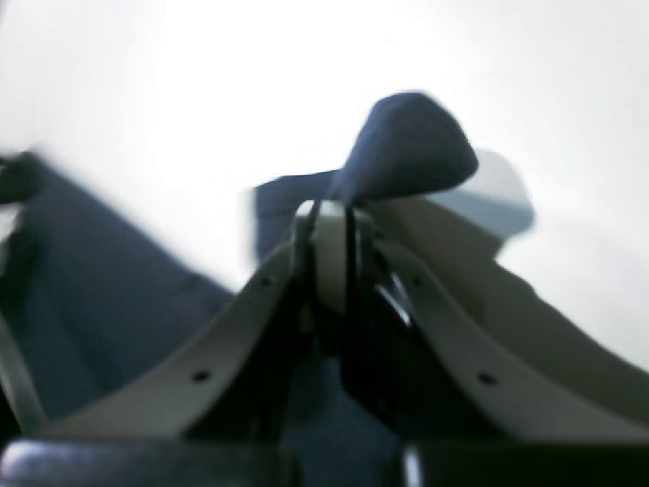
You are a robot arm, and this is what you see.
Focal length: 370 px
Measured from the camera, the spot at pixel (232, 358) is 63mm away.
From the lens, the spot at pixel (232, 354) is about 64mm away.
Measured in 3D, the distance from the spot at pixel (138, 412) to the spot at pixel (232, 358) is 16mm.
